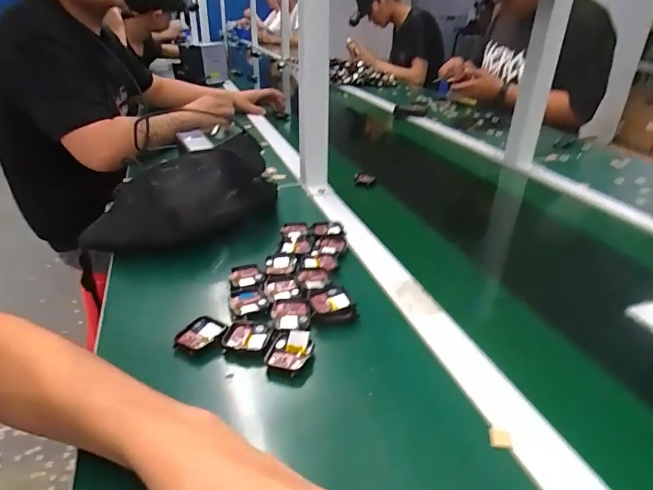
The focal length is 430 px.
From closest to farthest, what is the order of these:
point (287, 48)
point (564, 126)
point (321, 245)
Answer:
point (321, 245) → point (564, 126) → point (287, 48)

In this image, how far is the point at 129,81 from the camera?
1.031m

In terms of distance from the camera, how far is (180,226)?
0.531 meters

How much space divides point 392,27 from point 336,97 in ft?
1.903

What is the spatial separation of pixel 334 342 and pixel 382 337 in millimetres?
46

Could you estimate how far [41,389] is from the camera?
29.0cm

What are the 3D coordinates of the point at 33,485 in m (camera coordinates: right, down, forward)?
(-0.704, 0.578, 1.036)

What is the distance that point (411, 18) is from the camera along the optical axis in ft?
5.938

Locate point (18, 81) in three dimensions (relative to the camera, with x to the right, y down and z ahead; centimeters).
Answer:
(-67.9, -36.0, 95.1)

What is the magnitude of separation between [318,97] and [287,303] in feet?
1.088

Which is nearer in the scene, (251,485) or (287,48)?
(251,485)

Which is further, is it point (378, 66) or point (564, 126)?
point (378, 66)

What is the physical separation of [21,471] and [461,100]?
1584mm

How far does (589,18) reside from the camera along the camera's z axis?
1.075 m

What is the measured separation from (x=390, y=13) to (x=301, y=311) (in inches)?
71.60

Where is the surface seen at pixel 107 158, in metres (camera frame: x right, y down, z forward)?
(-0.428, -0.168, 0.844)

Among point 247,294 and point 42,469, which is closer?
point 247,294

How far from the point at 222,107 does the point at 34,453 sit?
1.030 metres

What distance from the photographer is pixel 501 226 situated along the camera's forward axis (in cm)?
92.4

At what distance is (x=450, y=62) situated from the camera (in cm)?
138.4

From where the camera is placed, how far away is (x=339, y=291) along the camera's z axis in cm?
45.0

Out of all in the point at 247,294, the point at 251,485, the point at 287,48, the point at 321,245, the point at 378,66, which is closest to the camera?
the point at 251,485

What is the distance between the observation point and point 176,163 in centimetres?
61.7
